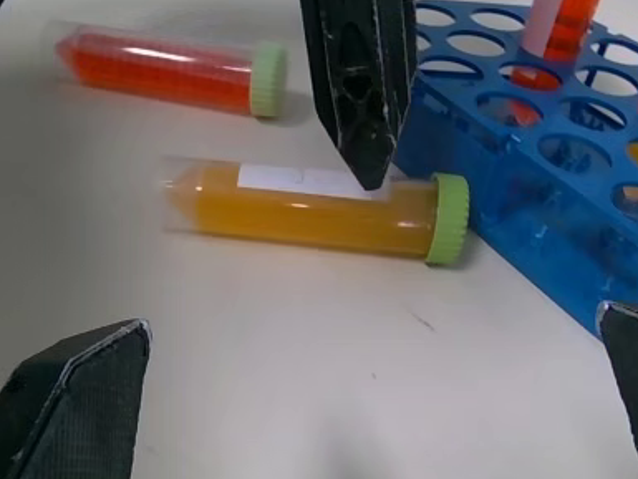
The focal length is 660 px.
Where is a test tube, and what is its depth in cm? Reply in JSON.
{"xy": [224, 199], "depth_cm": 24.2}
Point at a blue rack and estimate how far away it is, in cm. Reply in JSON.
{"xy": [600, 229], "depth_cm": 22.8}
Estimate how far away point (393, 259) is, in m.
0.260
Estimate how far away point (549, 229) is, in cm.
24.4
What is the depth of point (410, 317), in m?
0.239
